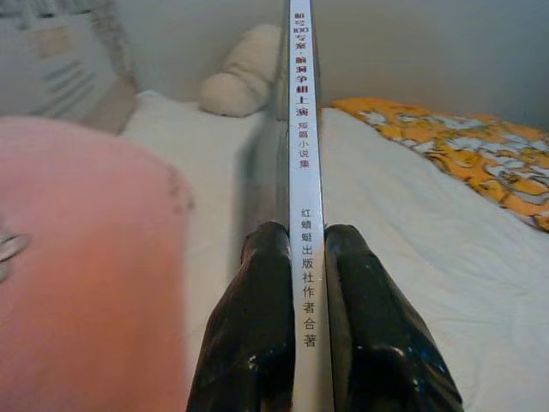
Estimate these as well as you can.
(1) Give me the direct distance from the surface at x=479, y=356 to the surface at x=45, y=360.
Solution: 39.5 cm
(2) For my depth test, please say which of the surface at x=222, y=204 and the surface at x=17, y=200 is the farther object.
Solution: The surface at x=222, y=204
(3) Could you check which is nearer to the camera, the surface at x=479, y=356 or the surface at x=301, y=33?
Solution: The surface at x=301, y=33
(4) Which has the larger distance to the camera, the surface at x=84, y=313 or the surface at x=506, y=241?
Solution: The surface at x=506, y=241
(5) Give me the range from the camera to the surface at x=45, y=360.
Solution: 19.7 cm
(6) Length of the straight line joining the surface at x=17, y=200 and the surface at x=222, y=204?
Solution: 33.0 cm
(7) How far from the surface at x=84, y=313 is the surface at x=506, y=241?
Solution: 61.9 cm
